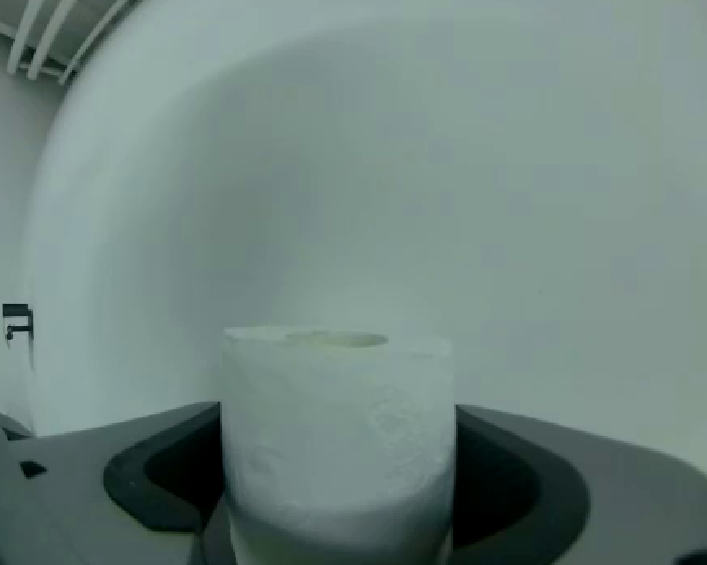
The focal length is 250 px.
Is pixel (362, 72) more than 6.7 cm from where the picture was taken?
A: No B: Yes
B: Yes
What distance separates pixel (219, 101) from the camera?
A: 17.5 cm B: 12.3 cm
A: 17.5 cm
what's the gap in depth from pixel (435, 148) to pixel (170, 204)
A: 7.4 cm B: 4.6 cm
B: 4.6 cm
Given 6 cm, is pixel (421, 139) nearer the camera than that?
A: No B: Yes
A: No
how far apart pixel (421, 139) and pixel (155, 218)
A: 35.5 cm B: 22.7 cm C: 14.5 cm D: 9.2 cm
B: 22.7 cm
Which has more distance from the camera: pixel (155, 218) or pixel (351, 158)?
A: pixel (351, 158) B: pixel (155, 218)
B: pixel (155, 218)
Kindly provide the distance between pixel (219, 101) and pixel (351, 158).
A: 15.1 cm B: 6.4 cm C: 4.1 cm D: 9.8 cm
A: 15.1 cm
